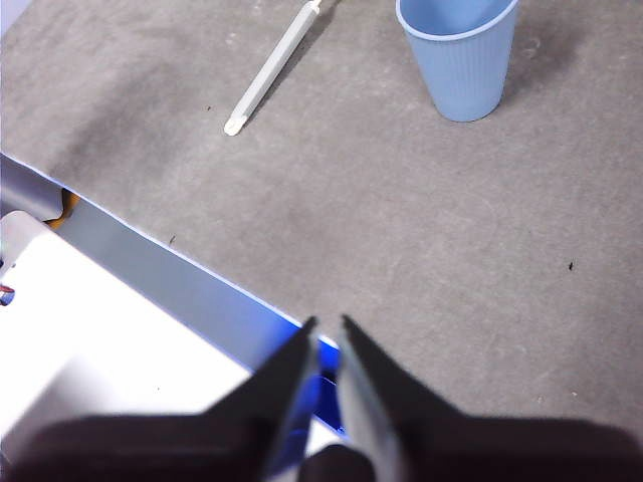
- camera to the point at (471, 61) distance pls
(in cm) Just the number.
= 31.1
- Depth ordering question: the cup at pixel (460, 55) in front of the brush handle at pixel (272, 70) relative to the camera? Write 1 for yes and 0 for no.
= 1
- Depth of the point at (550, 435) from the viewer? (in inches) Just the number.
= 2.0
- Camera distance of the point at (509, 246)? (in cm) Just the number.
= 33.5
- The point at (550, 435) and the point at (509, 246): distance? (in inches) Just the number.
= 12.0
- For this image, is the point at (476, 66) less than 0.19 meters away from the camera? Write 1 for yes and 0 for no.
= 0
